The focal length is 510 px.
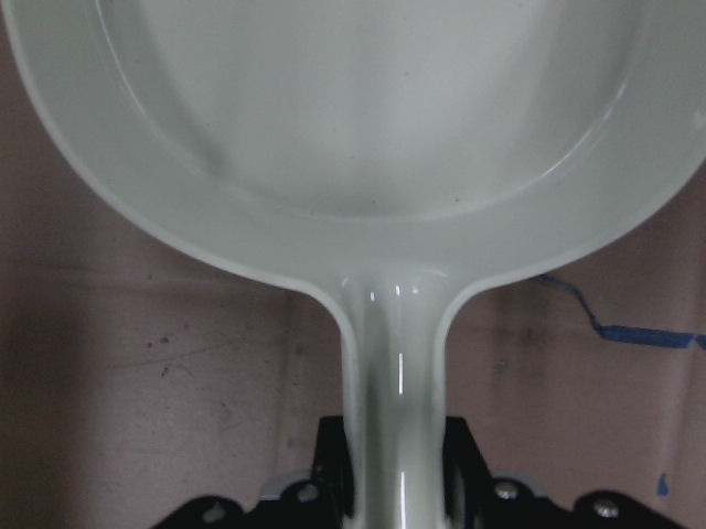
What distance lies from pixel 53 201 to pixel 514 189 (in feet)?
0.910

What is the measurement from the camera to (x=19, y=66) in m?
0.138

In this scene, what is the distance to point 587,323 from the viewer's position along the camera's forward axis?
0.323 metres

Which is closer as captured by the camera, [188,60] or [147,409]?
[188,60]

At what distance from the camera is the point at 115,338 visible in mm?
324

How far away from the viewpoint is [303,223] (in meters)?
0.191

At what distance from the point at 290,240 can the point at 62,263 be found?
0.219m

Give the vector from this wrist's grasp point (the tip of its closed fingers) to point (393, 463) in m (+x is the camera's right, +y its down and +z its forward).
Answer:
(-0.001, -0.002, -0.015)

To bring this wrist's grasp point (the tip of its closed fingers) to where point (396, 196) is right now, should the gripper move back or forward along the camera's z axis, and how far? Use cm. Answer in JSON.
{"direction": "forward", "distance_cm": 3.9}

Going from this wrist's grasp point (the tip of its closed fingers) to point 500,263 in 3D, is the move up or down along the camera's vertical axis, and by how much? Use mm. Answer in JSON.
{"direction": "up", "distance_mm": 58}

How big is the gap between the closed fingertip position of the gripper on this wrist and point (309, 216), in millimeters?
90

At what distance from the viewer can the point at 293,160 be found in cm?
19.8

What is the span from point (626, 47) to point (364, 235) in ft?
0.381

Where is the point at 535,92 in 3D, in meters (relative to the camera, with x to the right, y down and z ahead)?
(0.068, -0.065, 0.194)

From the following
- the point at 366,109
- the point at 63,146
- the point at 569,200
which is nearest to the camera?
the point at 63,146

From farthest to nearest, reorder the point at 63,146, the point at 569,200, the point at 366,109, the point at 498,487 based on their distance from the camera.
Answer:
the point at 366,109
the point at 569,200
the point at 63,146
the point at 498,487

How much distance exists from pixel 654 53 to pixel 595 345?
199 mm

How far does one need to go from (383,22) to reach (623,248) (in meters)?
0.219

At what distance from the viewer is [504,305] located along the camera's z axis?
0.323 meters

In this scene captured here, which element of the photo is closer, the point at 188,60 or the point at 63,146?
the point at 63,146

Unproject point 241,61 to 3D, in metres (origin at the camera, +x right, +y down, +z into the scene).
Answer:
(-0.043, -0.076, 0.191)

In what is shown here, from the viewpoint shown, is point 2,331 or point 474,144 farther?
point 2,331

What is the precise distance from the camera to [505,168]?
197mm

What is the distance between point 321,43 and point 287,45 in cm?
1.3

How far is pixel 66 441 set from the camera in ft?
1.075

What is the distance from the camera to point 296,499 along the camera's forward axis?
0.110 meters

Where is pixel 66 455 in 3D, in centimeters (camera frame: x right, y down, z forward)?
(-18.5, 12.3, 32.8)
